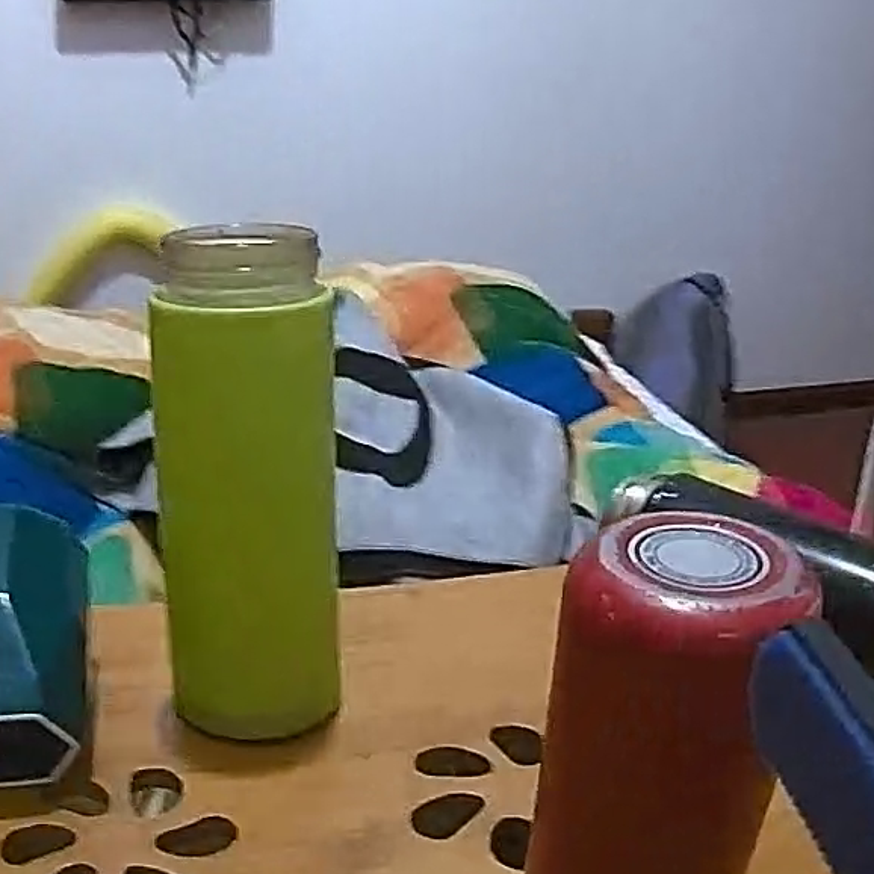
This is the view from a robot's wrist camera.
Tell me the width of the green bottle located at (245, 501) in the real world. (Unit: centimetres) Just the number.
5.9
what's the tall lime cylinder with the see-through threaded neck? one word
Bottle
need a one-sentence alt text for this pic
Several containers stand on a wooden surface with petal-shaped cutouts, with a colourful patterned cloth and a pale wall behind.
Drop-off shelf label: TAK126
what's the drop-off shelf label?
It's TAK126
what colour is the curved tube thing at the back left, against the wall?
It's yellow.
